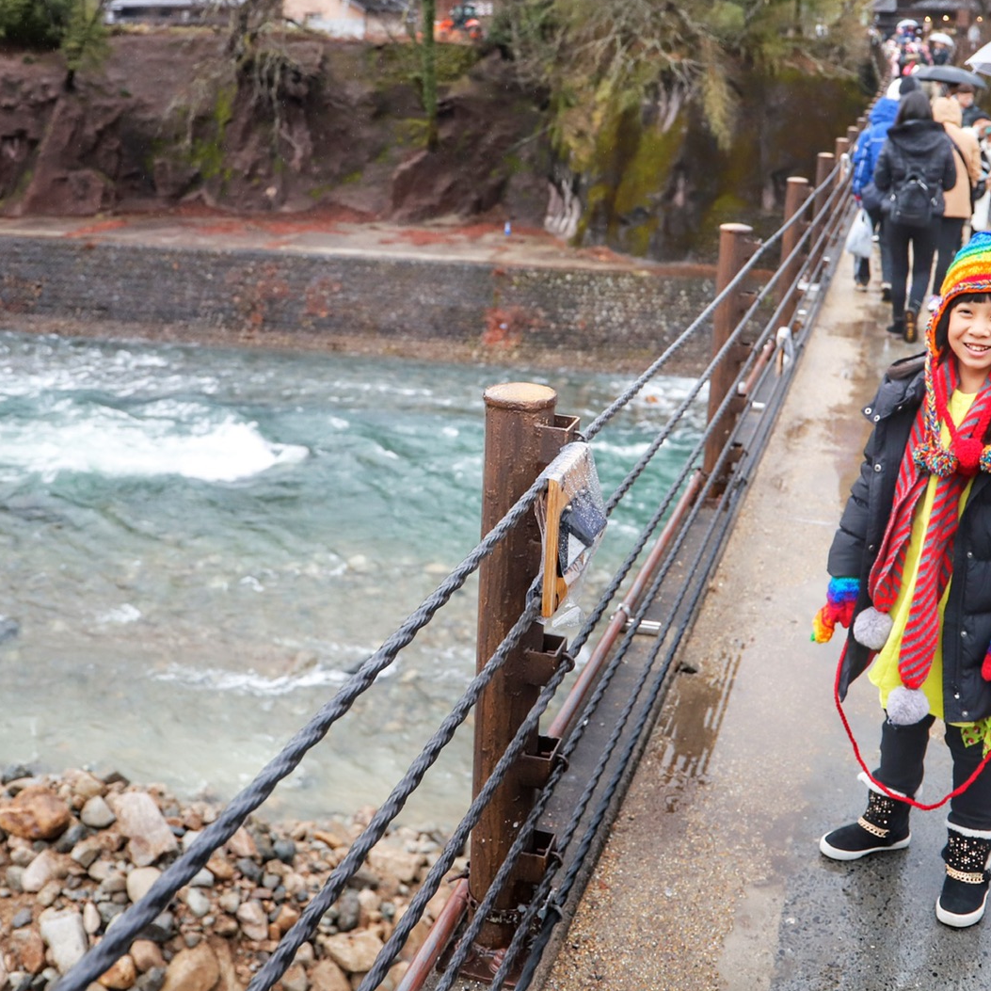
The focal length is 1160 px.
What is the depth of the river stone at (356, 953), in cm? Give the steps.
Endpoints: (322, 945), (382, 945)
Physical span ≈ 27.5 cm
Apparent span = 382 - 322 = 60 px
Distance from the camera = focal length · physical span / apparent span = 1160 · 27.5 / 60 = 531.7 cm
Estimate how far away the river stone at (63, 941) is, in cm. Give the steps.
Endpoints: (66, 909), (66, 973)
Physical span ≈ 28.8 cm
Apparent span = 973 - 909 = 64 px
Distance from the camera = focal length · physical span / apparent span = 1160 · 28.8 / 64 = 522.0 cm
